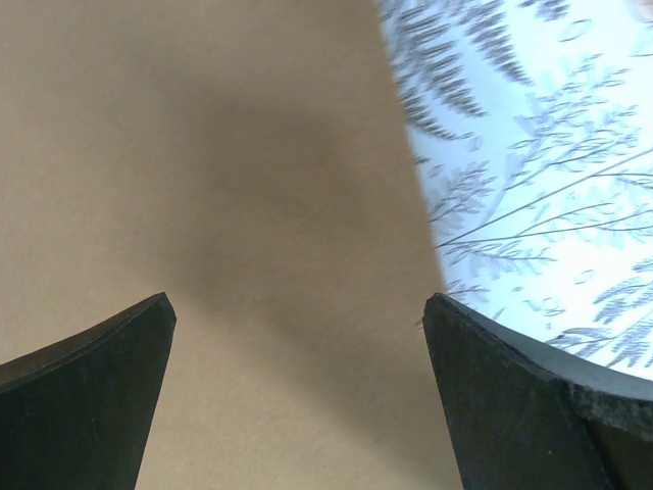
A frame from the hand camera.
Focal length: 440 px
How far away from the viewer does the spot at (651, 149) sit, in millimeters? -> about 160 mm
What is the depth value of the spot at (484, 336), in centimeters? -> about 10.4 cm
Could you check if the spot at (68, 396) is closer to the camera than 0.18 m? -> yes
